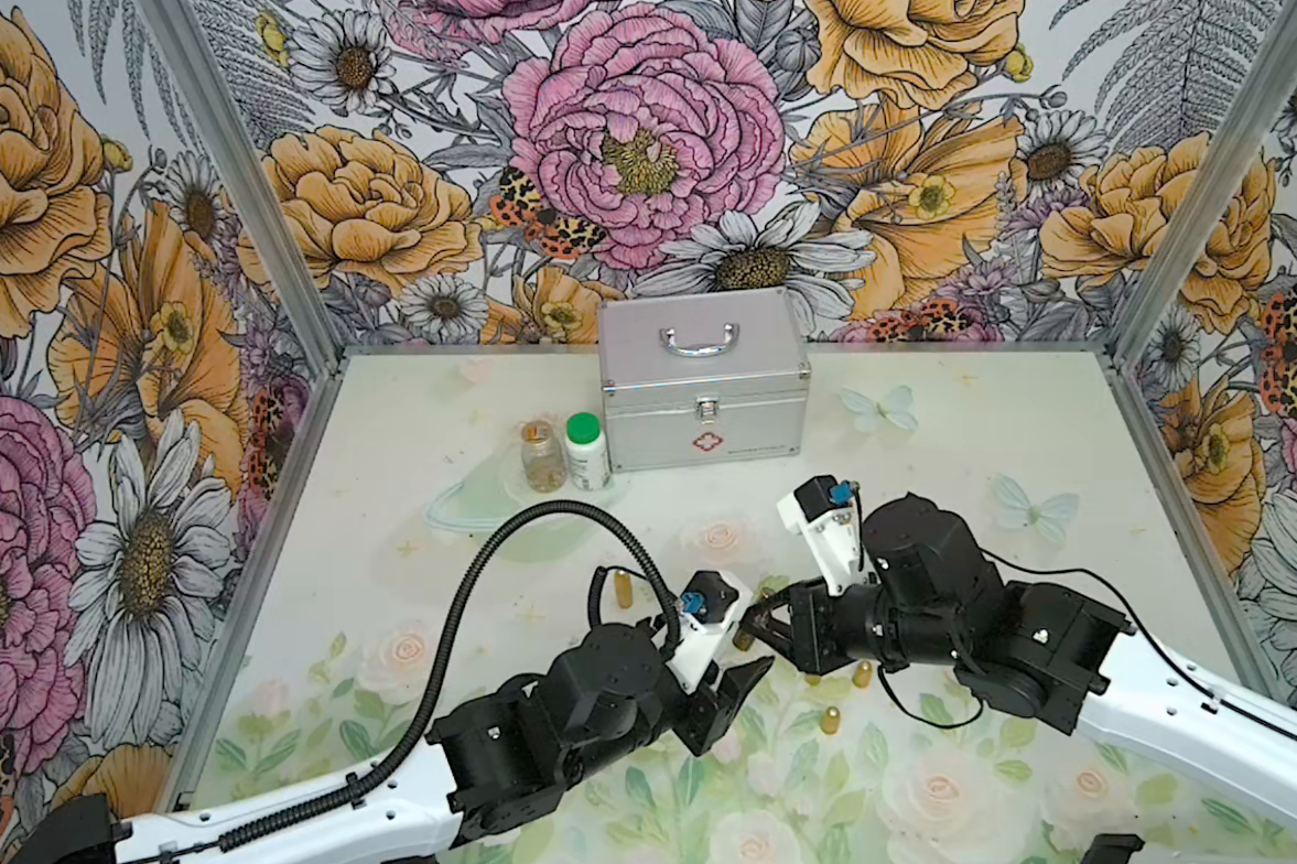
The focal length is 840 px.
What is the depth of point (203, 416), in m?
0.962
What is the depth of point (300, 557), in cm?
102.0
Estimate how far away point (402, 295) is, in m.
1.203
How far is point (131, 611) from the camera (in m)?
0.841
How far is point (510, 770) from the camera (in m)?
0.553
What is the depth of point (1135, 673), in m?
0.500
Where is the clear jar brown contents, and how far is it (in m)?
(543, 463), 1.055 m
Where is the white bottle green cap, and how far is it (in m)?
(585, 432), 1.017 m
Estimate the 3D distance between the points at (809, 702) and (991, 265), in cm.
65.5
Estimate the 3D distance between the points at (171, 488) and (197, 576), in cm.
11.5
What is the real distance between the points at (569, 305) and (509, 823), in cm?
79.7
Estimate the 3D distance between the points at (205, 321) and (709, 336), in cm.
58.9
